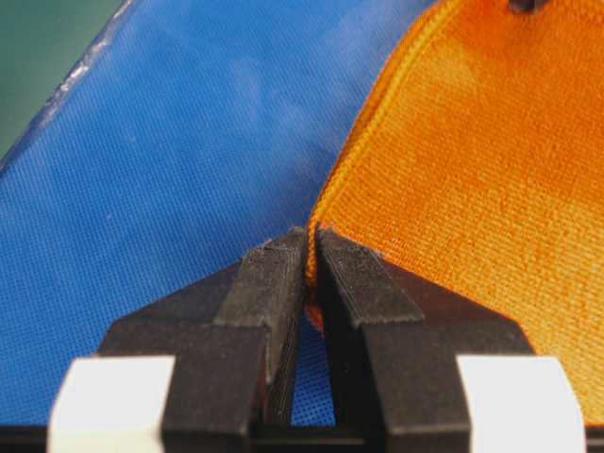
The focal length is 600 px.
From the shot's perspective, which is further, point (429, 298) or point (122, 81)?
point (122, 81)

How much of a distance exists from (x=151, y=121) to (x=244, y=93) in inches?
1.27

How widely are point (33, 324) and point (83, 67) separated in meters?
0.091

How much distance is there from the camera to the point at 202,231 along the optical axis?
0.183 metres

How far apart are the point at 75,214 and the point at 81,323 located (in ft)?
0.115

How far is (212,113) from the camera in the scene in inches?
7.83

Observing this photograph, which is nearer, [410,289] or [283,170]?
[410,289]

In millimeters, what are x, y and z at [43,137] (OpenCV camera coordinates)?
(-83, -28, 200)

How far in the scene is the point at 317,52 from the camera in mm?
206

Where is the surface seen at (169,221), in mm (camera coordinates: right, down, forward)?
(-37, 0, 185)

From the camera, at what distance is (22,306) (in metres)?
0.177

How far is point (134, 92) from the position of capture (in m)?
0.204

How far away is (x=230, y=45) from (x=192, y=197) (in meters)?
0.059

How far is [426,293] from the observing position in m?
0.090

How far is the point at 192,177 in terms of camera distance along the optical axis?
7.48 inches

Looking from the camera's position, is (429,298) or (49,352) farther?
(49,352)

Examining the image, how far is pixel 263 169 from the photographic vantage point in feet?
0.622

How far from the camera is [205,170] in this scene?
0.191 m

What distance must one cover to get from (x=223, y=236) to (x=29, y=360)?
6.6 centimetres

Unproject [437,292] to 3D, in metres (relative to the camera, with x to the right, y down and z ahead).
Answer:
(0.022, 0.010, 0.090)

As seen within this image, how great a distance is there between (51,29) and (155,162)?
71 millimetres
